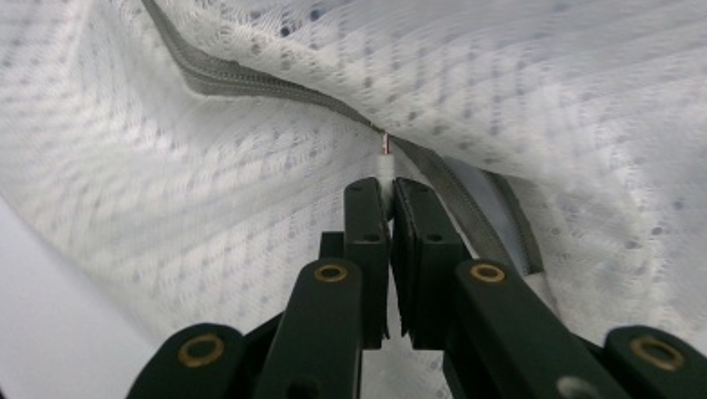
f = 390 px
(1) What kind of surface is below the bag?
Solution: A plain, pale surface.
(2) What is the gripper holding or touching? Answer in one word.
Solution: Zipper
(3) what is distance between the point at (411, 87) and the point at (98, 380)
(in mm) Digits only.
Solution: 142
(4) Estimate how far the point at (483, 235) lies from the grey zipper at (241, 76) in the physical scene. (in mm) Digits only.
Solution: 95
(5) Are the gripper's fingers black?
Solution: Yes, they're black.
